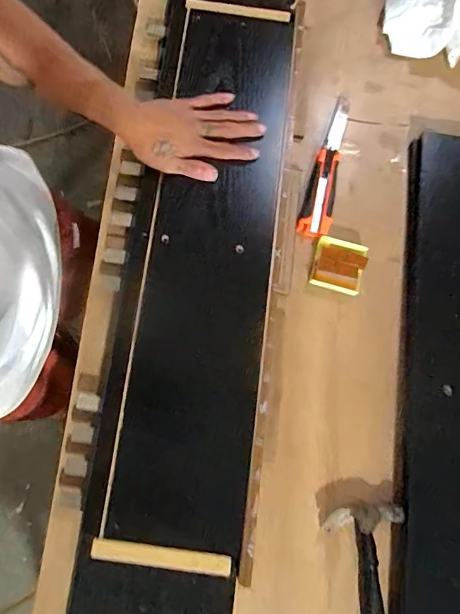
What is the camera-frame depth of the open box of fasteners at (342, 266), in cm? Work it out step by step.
Edges: (313, 254), (365, 269)
Real size across the view ≈ 7.0 cm
Size in pixels = sqrt((365 - 313)^2 + (269 - 254)^2) = 54 px
Focal length ≈ 430 px
Depth = focal length * real size / size in pixels = 430 * 7.0 / 54 = 55.7 cm
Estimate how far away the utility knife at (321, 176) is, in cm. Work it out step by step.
Edges: (348, 102), (307, 238)
Real size across the view ≈ 19.7 cm
Size in pixels = sqrt((348 - 307)^2 + (238 - 102)^2) = 142 px
Depth = focal length * real size / size in pixels = 430 * 19.7 / 142 = 59.7 cm
